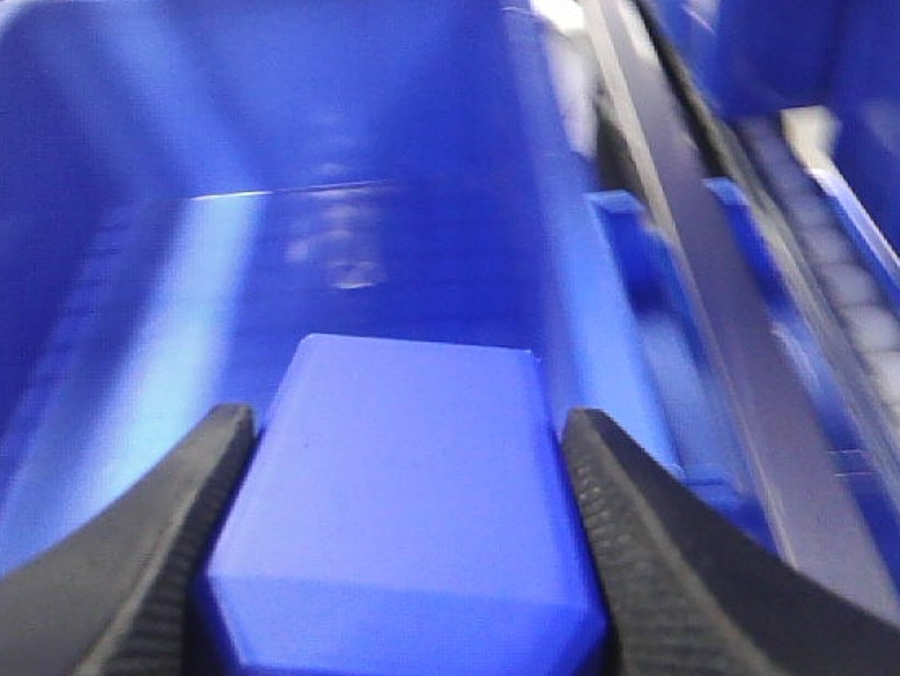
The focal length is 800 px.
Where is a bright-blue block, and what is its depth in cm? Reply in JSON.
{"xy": [402, 543], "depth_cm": 8.8}
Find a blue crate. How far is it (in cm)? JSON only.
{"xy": [160, 181], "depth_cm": 64.1}
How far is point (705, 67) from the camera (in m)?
0.639
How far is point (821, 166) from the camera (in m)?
0.598
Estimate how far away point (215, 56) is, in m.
0.570
